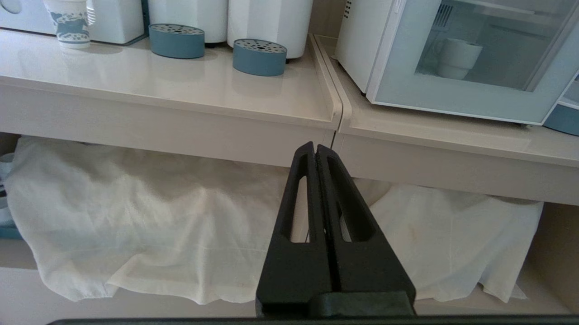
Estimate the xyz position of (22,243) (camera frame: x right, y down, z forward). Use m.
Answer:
(-0.688, 0.207, 0.751)

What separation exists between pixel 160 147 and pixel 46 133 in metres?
0.190

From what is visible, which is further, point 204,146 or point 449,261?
point 449,261

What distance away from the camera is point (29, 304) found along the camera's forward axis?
0.775 metres

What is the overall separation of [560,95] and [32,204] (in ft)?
3.859

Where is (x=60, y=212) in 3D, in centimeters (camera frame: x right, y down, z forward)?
(-56.3, 12.3, 71.7)

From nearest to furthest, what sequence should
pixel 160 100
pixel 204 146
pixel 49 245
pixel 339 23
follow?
pixel 160 100, pixel 204 146, pixel 49 245, pixel 339 23

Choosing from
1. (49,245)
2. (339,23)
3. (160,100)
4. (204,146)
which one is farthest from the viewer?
(339,23)

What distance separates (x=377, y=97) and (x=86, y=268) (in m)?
0.787

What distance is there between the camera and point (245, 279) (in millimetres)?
759

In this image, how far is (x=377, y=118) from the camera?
54.6 cm

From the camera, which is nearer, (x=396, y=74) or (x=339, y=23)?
(x=396, y=74)

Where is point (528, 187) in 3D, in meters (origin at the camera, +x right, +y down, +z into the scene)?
(0.458, 0.049, 0.575)

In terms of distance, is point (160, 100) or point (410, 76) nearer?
point (160, 100)

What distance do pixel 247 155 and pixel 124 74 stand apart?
0.259 meters

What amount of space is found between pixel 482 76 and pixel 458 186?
0.236 m

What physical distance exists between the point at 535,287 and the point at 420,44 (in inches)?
35.20

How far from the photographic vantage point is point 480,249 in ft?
2.545

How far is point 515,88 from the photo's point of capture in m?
0.586

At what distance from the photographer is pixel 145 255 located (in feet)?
2.453

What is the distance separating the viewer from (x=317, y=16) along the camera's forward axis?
1.040 m

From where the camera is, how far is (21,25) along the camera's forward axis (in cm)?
62.3

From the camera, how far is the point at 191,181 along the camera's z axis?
730 mm
